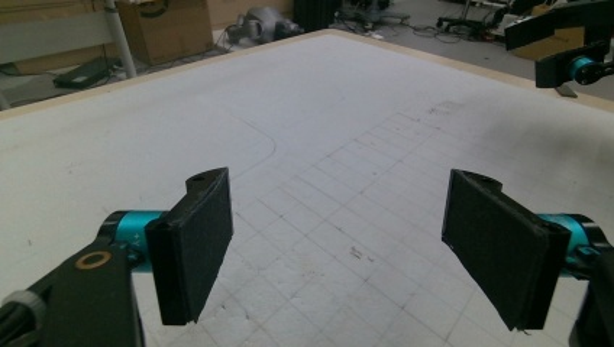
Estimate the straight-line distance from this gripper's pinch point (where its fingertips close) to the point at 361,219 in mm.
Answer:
112

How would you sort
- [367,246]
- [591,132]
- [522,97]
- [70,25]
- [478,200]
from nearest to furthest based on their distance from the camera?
1. [478,200]
2. [367,246]
3. [591,132]
4. [522,97]
5. [70,25]

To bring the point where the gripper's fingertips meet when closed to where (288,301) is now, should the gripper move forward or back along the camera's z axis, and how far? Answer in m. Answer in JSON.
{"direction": "forward", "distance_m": 0.056}

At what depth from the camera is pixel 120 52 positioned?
1704 mm

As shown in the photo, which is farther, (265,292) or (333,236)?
(333,236)

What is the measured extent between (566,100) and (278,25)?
7.715ft

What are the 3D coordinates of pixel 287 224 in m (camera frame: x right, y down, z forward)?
(-0.013, 0.035, 0.212)

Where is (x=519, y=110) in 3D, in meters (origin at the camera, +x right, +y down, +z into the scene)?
(0.248, -0.074, 0.366)

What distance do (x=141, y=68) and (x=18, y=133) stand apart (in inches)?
84.74

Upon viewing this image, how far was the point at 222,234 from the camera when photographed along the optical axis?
0.304ft

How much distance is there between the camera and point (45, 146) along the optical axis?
10.75 inches

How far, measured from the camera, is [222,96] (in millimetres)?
364

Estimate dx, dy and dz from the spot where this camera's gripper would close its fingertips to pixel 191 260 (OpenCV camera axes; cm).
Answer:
(-3.6, 1.3, -4.2)

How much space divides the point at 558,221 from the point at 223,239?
0.287ft

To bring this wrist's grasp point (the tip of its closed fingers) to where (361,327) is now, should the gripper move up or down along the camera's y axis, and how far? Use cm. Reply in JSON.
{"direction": "down", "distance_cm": 7.1}

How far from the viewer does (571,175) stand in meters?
0.27

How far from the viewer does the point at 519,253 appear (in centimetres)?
6.9

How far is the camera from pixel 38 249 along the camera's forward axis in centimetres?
18.9

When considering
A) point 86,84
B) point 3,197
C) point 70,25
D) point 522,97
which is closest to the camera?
point 3,197

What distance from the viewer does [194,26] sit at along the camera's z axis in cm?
229.2

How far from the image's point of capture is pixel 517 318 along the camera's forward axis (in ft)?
0.23

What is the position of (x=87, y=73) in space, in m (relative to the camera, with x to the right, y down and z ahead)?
(-1.366, -0.627, 1.938)

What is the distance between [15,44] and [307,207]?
73.13 inches

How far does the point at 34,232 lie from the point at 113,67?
2.26 m

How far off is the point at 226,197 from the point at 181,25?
252.4 cm

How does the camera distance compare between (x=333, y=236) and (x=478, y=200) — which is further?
(x=333, y=236)

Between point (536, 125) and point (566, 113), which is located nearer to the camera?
point (536, 125)
